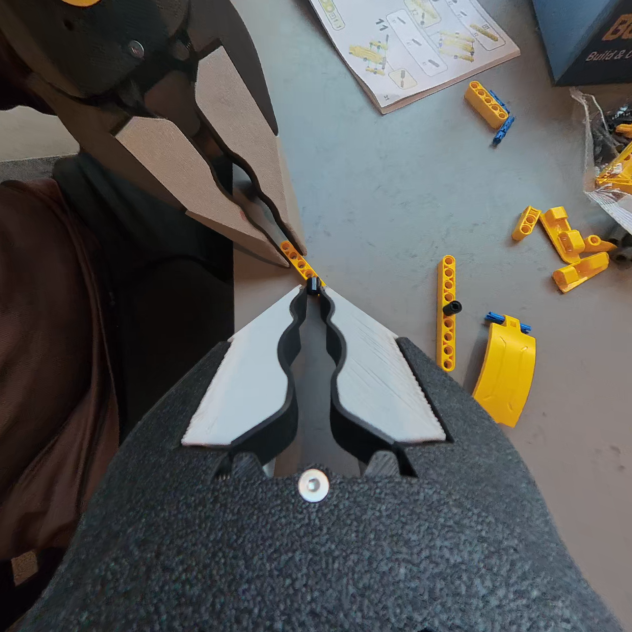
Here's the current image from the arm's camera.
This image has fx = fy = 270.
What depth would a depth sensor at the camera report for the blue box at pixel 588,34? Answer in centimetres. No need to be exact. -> 17
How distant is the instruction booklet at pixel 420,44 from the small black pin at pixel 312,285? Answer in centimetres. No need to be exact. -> 23
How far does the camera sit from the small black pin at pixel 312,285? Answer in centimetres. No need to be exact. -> 15
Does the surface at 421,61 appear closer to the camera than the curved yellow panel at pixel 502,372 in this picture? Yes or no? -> No.
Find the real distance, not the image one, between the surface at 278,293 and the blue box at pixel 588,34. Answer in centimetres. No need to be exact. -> 27
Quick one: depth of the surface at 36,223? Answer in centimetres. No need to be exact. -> 24
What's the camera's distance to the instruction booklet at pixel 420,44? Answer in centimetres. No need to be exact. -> 21
